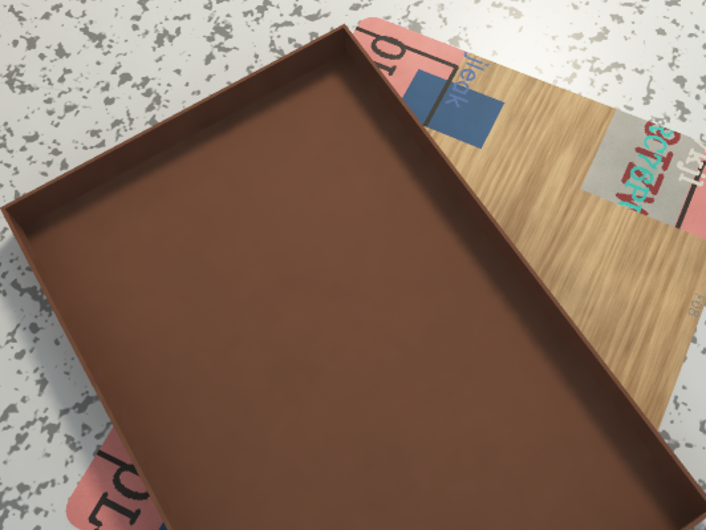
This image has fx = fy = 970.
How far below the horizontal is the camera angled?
67 deg
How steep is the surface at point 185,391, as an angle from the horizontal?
0 deg
